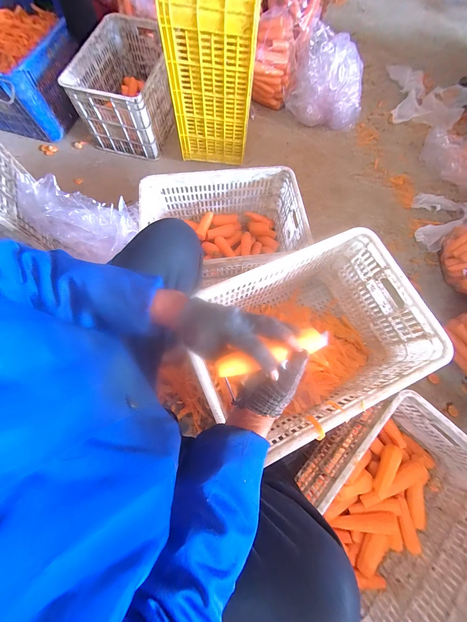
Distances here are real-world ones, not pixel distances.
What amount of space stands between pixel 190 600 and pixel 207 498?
0.257 feet

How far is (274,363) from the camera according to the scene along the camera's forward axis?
28.5 centimetres

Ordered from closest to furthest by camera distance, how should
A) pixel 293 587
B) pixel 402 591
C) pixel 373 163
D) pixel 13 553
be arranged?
pixel 13 553 < pixel 293 587 < pixel 402 591 < pixel 373 163

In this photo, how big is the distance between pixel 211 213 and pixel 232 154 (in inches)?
15.99

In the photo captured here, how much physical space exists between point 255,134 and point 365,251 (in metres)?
0.949

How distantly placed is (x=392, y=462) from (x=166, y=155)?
5.274 ft

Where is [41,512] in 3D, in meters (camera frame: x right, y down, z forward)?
(-0.129, 0.136, 0.153)

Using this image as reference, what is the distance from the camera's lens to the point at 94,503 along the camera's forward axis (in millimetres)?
178

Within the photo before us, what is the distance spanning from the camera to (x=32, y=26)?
1078 millimetres

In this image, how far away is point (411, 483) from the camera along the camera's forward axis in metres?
0.652

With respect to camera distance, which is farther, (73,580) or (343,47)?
(343,47)

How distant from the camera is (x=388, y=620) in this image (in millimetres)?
568

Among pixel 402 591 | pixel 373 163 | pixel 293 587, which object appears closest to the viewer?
pixel 293 587

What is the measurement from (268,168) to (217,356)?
0.748m

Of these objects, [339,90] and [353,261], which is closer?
[353,261]

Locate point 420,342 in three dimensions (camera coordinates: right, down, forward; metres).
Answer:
(0.543, 0.091, 0.659)

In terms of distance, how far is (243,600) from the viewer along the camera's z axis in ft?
0.953

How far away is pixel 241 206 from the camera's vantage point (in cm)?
92.5

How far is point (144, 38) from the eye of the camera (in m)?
1.056

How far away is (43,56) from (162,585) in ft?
5.863

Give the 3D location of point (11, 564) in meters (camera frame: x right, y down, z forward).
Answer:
(-0.126, 0.144, 0.129)

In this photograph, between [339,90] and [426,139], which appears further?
[426,139]

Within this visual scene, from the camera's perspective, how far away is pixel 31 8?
1.043m
